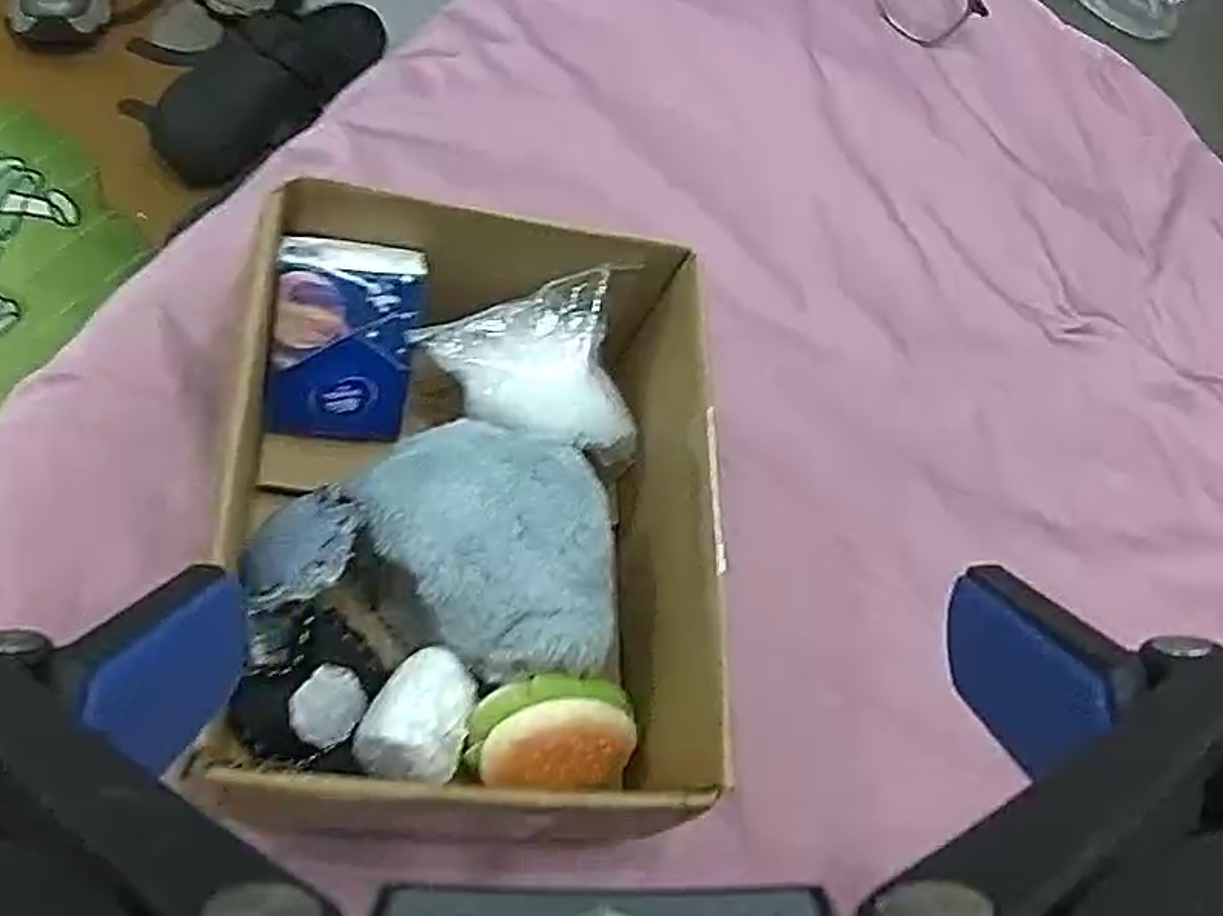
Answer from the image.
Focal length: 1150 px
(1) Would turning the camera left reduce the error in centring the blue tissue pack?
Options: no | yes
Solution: yes
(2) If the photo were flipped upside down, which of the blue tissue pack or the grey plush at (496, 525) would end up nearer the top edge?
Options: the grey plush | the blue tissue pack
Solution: the grey plush
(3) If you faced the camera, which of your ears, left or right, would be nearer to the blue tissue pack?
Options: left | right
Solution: right
